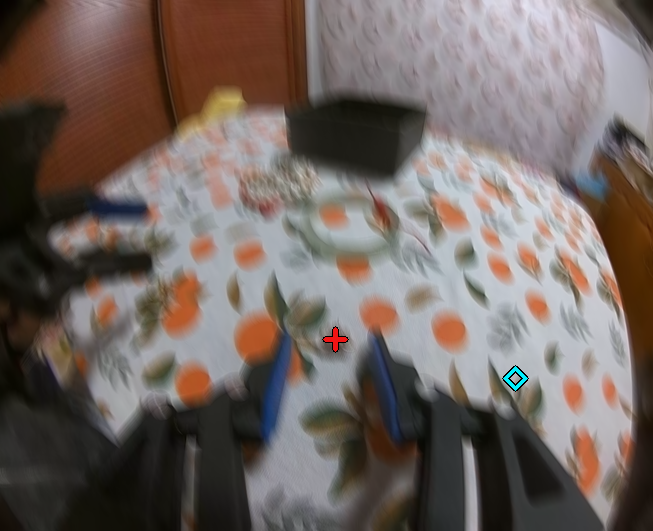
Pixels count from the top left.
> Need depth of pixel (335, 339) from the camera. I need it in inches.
5.0 inches
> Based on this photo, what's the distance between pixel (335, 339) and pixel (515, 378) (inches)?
4.2 inches
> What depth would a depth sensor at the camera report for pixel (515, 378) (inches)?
4.3 inches
